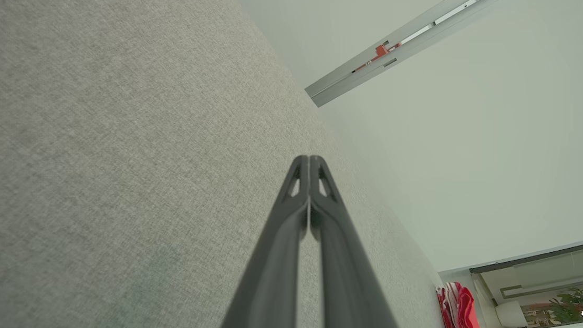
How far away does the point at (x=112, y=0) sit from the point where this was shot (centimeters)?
18.3
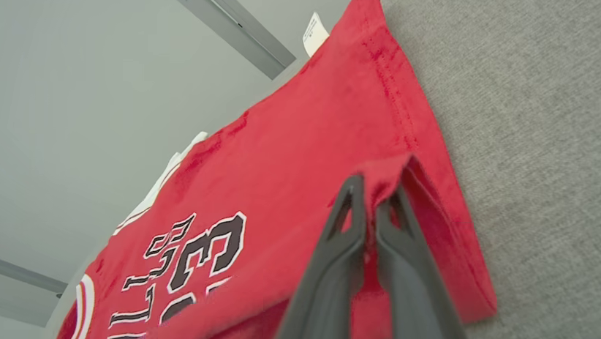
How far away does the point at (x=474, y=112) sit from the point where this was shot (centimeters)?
15.6
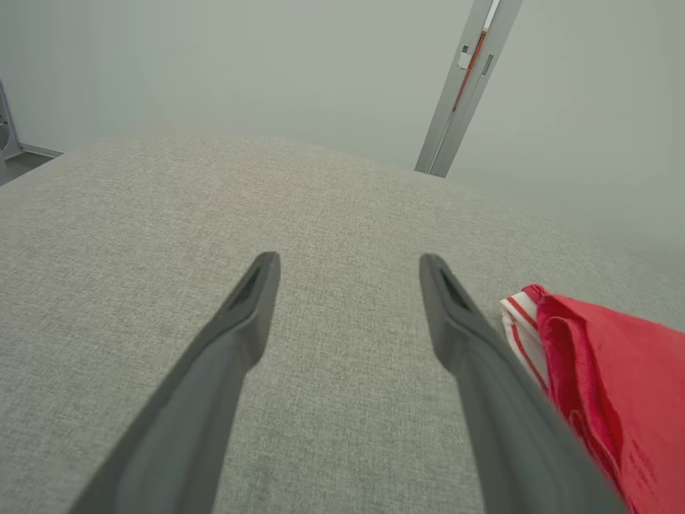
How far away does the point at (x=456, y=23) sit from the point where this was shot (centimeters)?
60.0
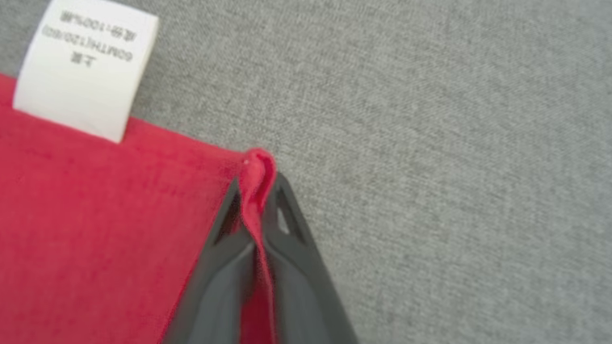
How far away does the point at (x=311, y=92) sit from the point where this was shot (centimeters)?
11.8
